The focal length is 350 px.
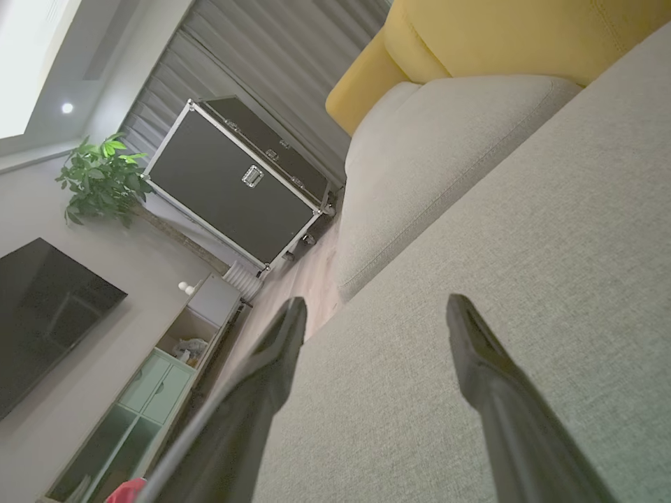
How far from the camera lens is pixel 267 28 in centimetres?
333.6

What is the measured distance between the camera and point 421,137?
2.688 ft

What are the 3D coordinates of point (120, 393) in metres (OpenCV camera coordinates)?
(-1.246, 0.828, 2.049)

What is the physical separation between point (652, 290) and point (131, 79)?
14.324 ft

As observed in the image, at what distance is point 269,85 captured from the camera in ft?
11.562

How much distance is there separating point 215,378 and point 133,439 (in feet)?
2.186

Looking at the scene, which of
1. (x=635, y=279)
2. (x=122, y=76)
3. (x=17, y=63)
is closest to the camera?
(x=635, y=279)

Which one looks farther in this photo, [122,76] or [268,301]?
[122,76]

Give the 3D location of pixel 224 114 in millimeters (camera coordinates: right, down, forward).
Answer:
(-840, -1041, 2806)

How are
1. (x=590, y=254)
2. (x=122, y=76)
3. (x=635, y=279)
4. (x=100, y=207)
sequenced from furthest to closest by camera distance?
(x=122, y=76)
(x=100, y=207)
(x=590, y=254)
(x=635, y=279)

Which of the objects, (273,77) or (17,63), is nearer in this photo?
(17,63)

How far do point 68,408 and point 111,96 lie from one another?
116.15 inches

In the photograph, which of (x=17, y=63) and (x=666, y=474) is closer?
(x=666, y=474)

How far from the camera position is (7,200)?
284.6 centimetres

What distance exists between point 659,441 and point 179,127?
294.7cm

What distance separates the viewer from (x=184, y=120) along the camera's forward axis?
102.46 inches

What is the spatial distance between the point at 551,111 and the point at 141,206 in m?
3.662

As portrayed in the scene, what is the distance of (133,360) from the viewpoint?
261.8cm

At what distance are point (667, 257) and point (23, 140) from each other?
424.0 cm

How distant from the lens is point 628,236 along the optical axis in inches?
7.35

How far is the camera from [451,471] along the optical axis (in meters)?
0.178

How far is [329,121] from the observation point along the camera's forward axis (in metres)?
3.583

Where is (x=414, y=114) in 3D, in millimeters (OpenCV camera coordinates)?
(247, -425, 1086)
